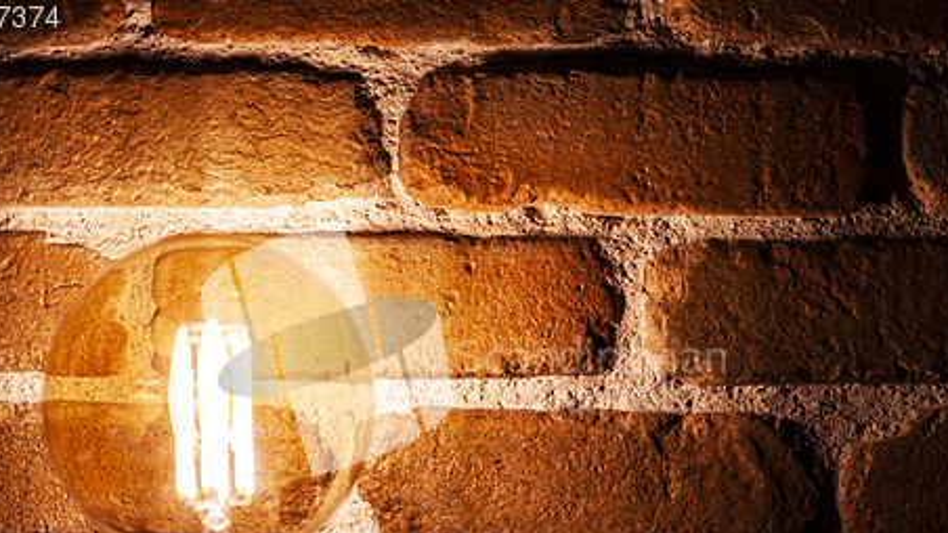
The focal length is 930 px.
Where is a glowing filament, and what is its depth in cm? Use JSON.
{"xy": [212, 414], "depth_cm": 34.7}
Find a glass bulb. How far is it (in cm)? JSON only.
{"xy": [208, 412], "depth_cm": 34.7}
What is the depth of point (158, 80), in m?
0.420
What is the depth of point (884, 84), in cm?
41.5
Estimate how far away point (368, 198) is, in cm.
41.8
